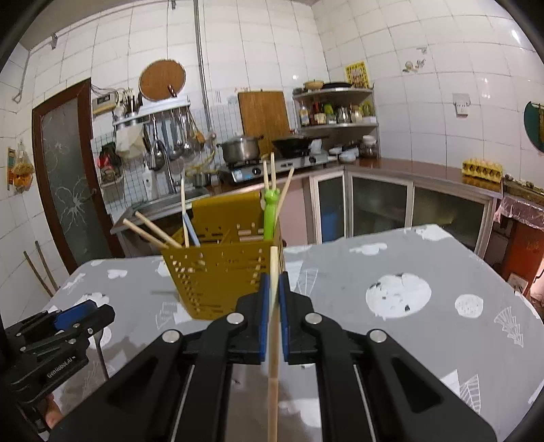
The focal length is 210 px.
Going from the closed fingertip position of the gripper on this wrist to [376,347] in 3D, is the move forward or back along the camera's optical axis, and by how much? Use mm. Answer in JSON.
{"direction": "back", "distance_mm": 75}

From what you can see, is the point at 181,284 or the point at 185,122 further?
the point at 185,122

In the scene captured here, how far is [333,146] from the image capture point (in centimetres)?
198.0

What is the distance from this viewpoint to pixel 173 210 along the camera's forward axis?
956mm

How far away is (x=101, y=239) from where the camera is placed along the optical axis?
4.165 ft

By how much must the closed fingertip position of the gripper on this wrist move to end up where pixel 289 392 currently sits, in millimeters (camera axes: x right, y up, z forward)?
(17, -142, 38)

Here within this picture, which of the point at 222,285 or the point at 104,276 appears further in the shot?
the point at 104,276

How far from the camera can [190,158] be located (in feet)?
4.664

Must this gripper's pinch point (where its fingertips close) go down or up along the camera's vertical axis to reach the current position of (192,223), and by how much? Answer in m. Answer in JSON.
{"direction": "up", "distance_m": 0.036}

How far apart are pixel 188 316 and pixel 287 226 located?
113.5 cm

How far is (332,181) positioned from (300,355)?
57.30 inches

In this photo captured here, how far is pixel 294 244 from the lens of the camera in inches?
58.05

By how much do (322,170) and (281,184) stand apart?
0.324 m

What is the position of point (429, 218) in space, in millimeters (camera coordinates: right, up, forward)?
(923, 30, 981)

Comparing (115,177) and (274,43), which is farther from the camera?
(274,43)

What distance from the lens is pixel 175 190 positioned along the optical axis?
1342 millimetres

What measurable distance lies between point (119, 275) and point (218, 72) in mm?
1642

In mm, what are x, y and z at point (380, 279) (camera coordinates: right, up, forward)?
(178, -94, 305)

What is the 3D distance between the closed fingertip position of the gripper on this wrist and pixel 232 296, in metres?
0.155

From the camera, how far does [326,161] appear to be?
142.3cm

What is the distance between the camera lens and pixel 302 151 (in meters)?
1.439

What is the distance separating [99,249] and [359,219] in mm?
2115

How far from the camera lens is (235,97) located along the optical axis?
1473mm

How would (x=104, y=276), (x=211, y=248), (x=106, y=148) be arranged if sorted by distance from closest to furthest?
(x=211, y=248) < (x=104, y=276) < (x=106, y=148)

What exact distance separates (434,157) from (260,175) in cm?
135.8

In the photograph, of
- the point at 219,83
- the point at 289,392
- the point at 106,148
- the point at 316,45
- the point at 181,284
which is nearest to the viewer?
the point at 289,392

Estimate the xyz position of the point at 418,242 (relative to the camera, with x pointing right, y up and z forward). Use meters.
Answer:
(0.313, -0.042, 0.372)
